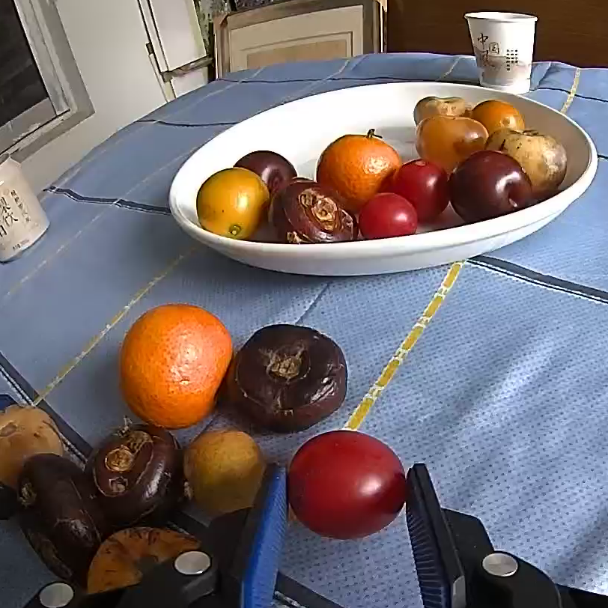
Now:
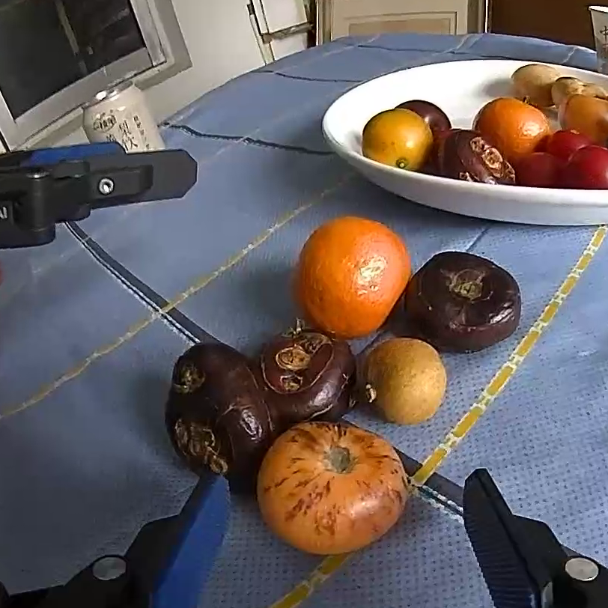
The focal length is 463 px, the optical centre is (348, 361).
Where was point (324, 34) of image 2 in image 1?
[223, 67]
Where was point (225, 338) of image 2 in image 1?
[83, 430]
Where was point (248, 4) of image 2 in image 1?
[147, 44]
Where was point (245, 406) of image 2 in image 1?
[71, 518]
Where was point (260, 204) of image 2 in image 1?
[122, 276]
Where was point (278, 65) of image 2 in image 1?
[161, 112]
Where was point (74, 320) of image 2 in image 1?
out of view
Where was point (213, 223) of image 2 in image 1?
[79, 302]
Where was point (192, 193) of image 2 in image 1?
[60, 271]
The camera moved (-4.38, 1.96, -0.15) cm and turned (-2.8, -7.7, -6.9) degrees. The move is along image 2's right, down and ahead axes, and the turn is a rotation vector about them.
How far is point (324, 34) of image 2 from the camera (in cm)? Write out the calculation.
Match in image 1: (223, 67)
Lens distortion: too large to triangulate
Estimated depth ≈ 134.1 cm
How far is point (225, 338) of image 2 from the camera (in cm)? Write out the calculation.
Match in image 1: (83, 430)
Lens distortion: too large to triangulate
Estimated depth ≈ 20.3 cm
